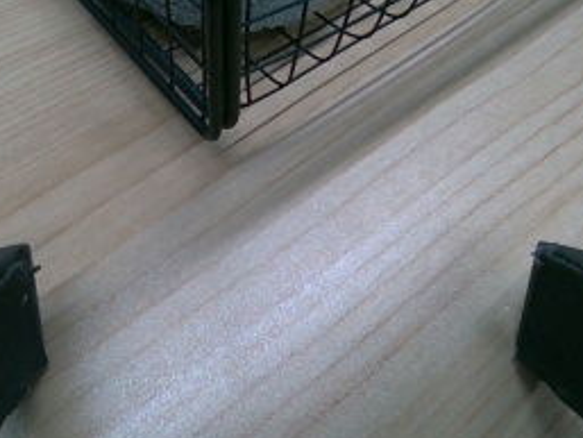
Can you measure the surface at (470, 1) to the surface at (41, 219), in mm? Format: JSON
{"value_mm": 135}

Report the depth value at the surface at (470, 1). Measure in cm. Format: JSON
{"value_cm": 15.4}

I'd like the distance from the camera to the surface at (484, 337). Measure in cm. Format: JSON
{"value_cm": 10.4}

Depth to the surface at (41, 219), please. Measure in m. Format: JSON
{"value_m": 0.106}

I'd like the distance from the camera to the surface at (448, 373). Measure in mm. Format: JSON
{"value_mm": 100}

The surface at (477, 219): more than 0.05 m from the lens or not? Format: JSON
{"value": true}

